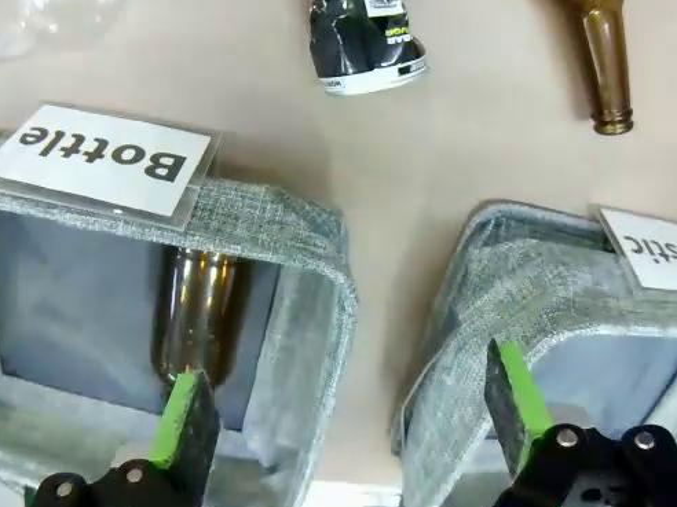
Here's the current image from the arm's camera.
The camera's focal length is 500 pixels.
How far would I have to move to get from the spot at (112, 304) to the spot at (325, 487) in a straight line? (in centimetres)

Somewhere around 23.9 cm.

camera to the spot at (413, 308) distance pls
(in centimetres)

Depth: 33.0 cm.

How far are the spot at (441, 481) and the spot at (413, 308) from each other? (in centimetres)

My estimate is 11.6 cm.

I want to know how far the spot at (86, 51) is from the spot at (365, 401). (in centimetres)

It comes to 30.5 cm.

